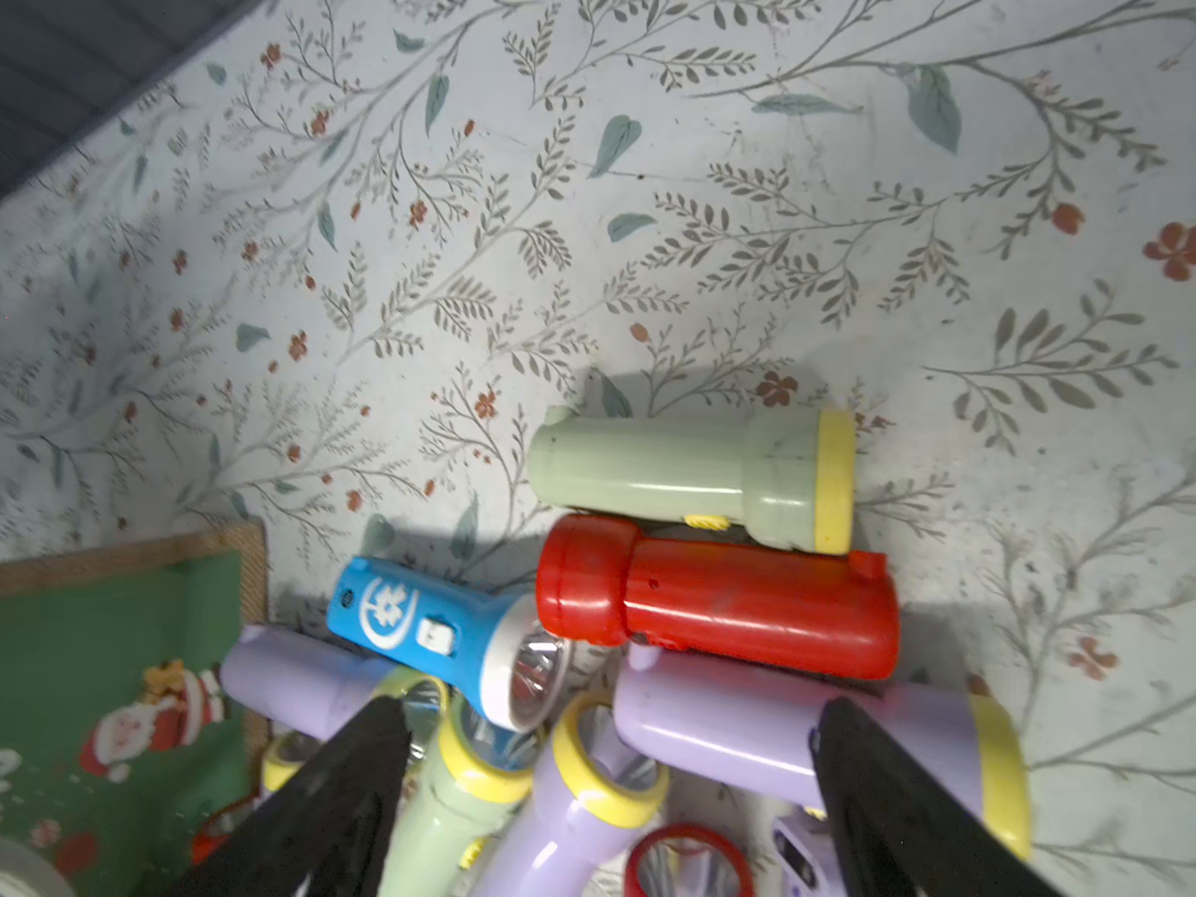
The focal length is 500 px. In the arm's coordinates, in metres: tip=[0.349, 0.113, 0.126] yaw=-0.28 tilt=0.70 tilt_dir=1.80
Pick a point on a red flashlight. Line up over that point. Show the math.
Red flashlight: at (785, 608)
Where the gripper would land: (709, 635)
Error right in the image ≈ 0.024 m
Error up in the image ≈ 0.010 m
Image right, in the arm's axes = (cos(yaw), sin(yaw)) = (cos(-0.28), sin(-0.28)) = (0.961, -0.276)
Image up, in the arm's axes = (-sin(yaw), cos(yaw)) = (0.276, 0.961)
Move = error right × image right + error up × image up = 0.024 × (0.961, -0.276) + 0.010 × (0.276, 0.961) = (0.026, 0.003) m
Goal = tip + move = (0.349, 0.113) + (0.026, 0.003) = (0.375, 0.116) m
Length of the move = √(0.026² + 0.003²) = 0.026 m
Lined up to begin with (within 0.02 m)? 0.026 ≥ 0.02, so no
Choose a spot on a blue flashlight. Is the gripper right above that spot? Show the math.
Blue flashlight: at (466, 637)
Where the gripper would land: (709, 635)
Error right in the image ≈ -0.093 m
Error up in the image ≈ -0.007 m
Image right, in the arm's axes = (cos(yaw), sin(yaw)) = (cos(-0.28), sin(-0.28)) = (0.961, -0.276)
Image up, in the arm's axes = (-sin(yaw), cos(yaw)) = (0.276, 0.961)
Move = error right × image right + error up × image up = -0.093 × (0.961, -0.276) + (-0.007) × (0.276, 0.961) = (-0.091, 0.019) m
Goal = tip + move = (0.349, 0.113) + (-0.091, 0.019) = (0.258, 0.132) m
Length of the move = √((-0.091)² + 0.019²) = 0.093 m
Lined up (within 0.02 m)? 0.093 ≥ 0.02, so no
